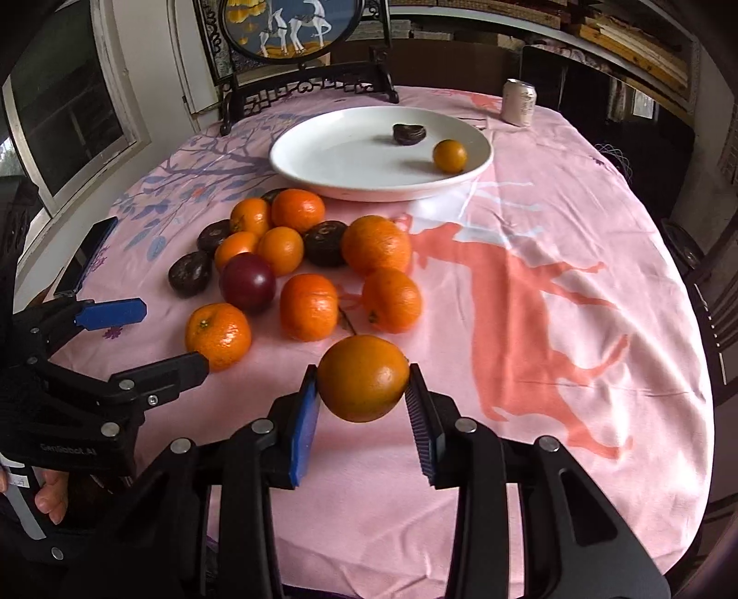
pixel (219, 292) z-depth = 0.20m.
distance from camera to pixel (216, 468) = 0.06m.
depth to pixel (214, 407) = 0.15m.
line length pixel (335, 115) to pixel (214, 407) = 0.40m.
